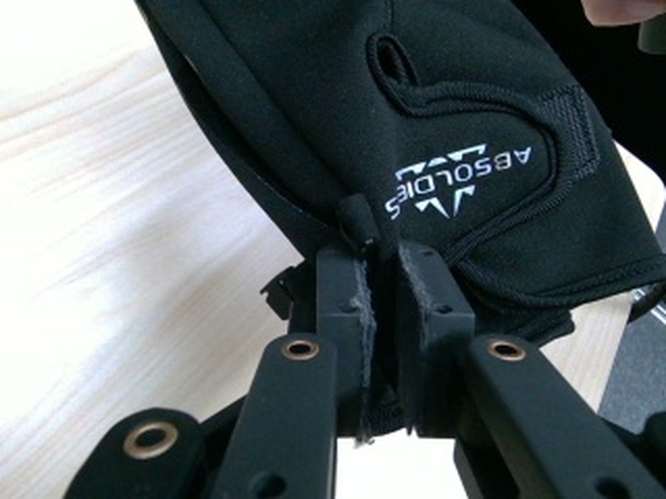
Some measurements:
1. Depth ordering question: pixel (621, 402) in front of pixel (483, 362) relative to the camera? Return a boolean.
False
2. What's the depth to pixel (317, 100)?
About 9.9 centimetres.
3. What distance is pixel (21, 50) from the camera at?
About 27.2 centimetres.
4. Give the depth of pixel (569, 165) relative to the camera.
About 11.4 centimetres.
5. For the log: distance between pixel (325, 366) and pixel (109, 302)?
About 18.7 centimetres.
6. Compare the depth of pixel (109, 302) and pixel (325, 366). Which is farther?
Pixel (109, 302).
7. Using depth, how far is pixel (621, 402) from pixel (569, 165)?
About 122.0 centimetres.
